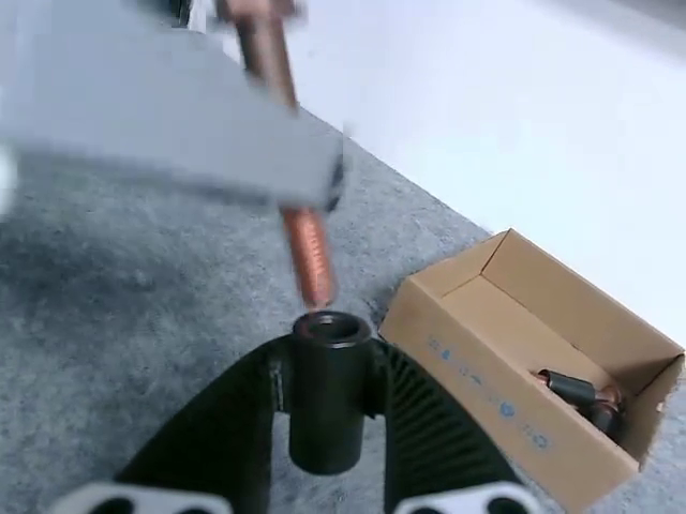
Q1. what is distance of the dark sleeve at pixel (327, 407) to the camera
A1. 118 millimeters

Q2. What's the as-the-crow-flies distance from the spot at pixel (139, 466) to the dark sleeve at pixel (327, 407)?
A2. 50 millimeters

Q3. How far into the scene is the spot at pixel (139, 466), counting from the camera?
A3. 77 millimeters

